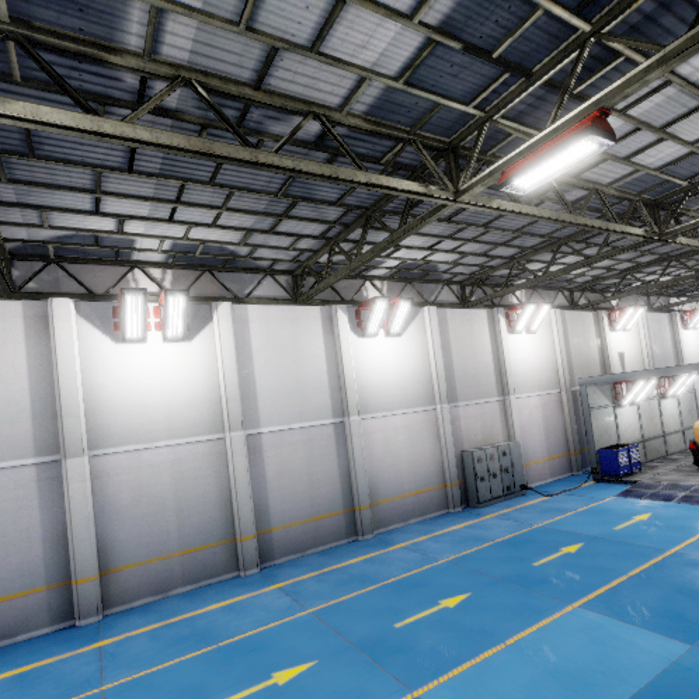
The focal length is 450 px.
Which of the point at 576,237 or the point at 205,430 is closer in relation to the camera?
the point at 205,430

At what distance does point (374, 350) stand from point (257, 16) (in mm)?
11451

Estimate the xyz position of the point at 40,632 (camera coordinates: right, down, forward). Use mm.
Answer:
(-7249, 6666, 10278)

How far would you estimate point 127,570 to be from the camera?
11.3 metres

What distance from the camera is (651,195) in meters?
12.4

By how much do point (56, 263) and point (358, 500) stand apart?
1095cm

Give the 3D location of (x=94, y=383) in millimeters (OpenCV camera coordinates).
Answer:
(-6570, 944, 11832)

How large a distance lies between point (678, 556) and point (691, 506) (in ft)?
15.9

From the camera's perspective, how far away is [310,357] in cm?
1500

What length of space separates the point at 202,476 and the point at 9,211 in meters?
7.59

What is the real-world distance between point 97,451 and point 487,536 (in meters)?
11.3

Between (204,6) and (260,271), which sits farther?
(260,271)

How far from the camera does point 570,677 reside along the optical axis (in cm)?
624

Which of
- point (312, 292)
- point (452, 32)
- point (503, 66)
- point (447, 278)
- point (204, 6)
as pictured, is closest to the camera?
point (204, 6)

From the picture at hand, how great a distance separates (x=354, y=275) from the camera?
16.4 meters

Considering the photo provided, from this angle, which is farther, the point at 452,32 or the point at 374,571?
the point at 374,571

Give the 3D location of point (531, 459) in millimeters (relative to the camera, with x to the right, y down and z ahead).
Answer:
(8136, 4969, 19414)

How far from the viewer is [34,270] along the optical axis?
11739 mm

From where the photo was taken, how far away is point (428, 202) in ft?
37.1

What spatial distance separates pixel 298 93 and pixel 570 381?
19.5 metres

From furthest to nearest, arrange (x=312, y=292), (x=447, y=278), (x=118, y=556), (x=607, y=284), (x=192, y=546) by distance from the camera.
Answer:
1. (x=607, y=284)
2. (x=447, y=278)
3. (x=312, y=292)
4. (x=192, y=546)
5. (x=118, y=556)

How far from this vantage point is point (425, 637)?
7.88 m

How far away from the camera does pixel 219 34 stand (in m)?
5.97
